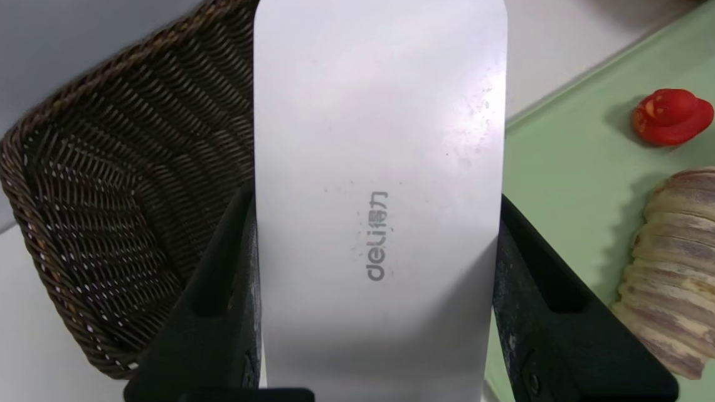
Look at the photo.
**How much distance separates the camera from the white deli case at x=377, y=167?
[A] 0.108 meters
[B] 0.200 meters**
A

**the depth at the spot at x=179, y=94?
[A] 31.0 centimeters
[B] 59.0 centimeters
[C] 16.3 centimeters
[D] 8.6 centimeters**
A

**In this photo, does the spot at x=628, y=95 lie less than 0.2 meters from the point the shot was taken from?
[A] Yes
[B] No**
B

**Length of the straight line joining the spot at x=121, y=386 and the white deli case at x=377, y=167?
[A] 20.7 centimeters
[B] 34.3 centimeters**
B

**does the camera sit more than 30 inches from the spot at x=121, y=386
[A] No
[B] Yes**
A

